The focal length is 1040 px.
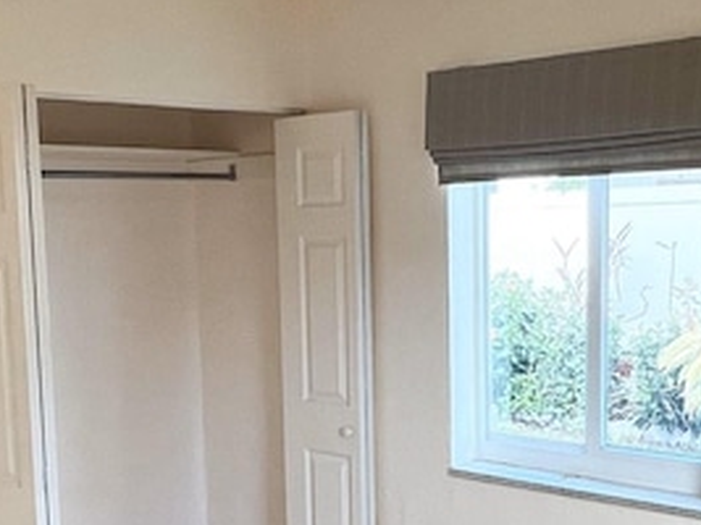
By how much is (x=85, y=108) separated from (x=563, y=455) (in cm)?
212

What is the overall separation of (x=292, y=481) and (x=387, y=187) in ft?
3.76

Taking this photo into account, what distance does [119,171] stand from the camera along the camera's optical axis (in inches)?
154

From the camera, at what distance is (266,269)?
13.3 ft

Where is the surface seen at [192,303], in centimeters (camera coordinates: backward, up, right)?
(-424, -17, -64)

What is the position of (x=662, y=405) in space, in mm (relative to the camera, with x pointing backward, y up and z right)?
(-3206, -442, 955)

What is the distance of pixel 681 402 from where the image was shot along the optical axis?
3169 millimetres

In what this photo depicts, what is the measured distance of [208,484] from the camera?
4.30 metres

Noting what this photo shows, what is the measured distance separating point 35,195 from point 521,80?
149 cm

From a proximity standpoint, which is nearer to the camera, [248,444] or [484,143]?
[484,143]

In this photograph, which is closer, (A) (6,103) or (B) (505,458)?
(A) (6,103)

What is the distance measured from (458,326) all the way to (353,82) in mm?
928

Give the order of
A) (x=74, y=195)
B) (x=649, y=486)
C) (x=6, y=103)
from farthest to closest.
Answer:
(x=74, y=195), (x=649, y=486), (x=6, y=103)

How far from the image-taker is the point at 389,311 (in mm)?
3637

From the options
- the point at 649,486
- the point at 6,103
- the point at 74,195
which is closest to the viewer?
the point at 6,103

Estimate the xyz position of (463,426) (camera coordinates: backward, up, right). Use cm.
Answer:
(-358, -57, 39)

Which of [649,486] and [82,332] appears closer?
[649,486]

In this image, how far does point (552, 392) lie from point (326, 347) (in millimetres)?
808

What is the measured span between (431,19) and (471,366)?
3.81 ft

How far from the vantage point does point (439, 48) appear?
3.49 m

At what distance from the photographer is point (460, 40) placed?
344cm

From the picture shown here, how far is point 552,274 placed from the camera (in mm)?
3427

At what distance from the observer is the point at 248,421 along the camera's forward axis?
4.16 metres
